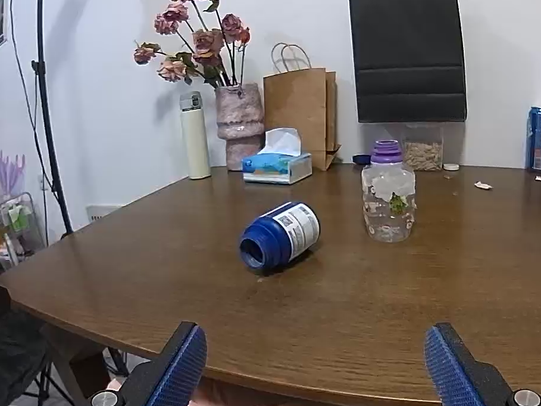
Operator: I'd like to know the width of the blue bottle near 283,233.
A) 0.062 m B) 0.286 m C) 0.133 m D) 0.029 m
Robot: A
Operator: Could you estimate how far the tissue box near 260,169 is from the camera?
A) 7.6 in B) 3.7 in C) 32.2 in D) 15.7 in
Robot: C
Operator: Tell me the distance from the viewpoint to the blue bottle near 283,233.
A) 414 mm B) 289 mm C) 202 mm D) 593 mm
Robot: A
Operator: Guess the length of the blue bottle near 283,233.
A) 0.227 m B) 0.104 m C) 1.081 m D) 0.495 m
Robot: B
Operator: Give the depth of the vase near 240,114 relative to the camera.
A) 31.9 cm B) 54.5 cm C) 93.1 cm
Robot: C
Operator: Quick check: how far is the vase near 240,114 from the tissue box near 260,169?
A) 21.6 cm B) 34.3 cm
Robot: A
